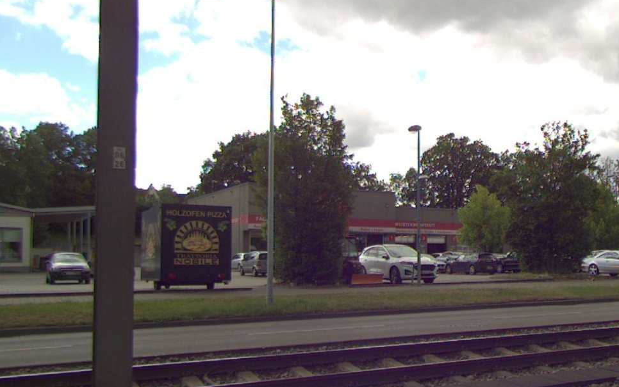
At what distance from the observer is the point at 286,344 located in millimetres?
8699

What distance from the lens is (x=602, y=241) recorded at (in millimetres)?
51251

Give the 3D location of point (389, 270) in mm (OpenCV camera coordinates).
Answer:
(3327, 3035, 25717)

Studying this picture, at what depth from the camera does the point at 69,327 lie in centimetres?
1386

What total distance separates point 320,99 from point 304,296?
10.7 meters

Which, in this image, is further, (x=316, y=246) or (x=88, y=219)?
(x=316, y=246)

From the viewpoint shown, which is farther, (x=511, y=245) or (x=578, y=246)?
(x=511, y=245)

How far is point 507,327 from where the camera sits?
1026cm

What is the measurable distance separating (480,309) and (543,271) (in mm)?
13863

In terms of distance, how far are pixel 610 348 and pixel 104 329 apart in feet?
22.0

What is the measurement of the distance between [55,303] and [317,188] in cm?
1045

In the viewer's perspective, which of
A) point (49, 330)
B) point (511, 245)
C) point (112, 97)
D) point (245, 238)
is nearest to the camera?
point (112, 97)

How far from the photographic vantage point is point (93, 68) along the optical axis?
468 cm

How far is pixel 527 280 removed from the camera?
24.2 m

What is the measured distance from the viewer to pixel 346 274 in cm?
2648

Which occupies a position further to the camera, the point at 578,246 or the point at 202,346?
the point at 578,246

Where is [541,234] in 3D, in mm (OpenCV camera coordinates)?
(11123, 1859, 29224)

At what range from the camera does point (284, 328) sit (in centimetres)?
1186

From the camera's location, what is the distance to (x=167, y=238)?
67.5ft

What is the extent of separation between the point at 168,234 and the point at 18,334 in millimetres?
8634

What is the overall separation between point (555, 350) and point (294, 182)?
53.2 feet

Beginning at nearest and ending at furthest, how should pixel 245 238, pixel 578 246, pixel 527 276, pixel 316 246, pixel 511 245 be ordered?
pixel 316 246 → pixel 527 276 → pixel 578 246 → pixel 511 245 → pixel 245 238

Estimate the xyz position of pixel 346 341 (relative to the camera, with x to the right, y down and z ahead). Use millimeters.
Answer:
(534, 2051, 8981)
